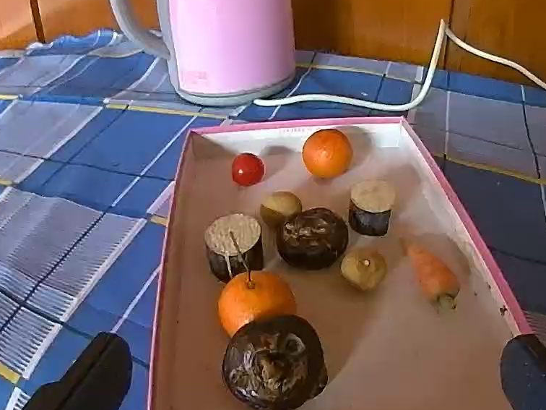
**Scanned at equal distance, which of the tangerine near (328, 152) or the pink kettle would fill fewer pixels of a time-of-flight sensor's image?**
the tangerine

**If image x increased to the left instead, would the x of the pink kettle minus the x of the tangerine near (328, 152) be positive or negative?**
positive

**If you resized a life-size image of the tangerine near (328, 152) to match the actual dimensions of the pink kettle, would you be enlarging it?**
yes

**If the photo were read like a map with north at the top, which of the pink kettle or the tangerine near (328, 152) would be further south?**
the tangerine

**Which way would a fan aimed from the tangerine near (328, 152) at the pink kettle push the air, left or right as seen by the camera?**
left

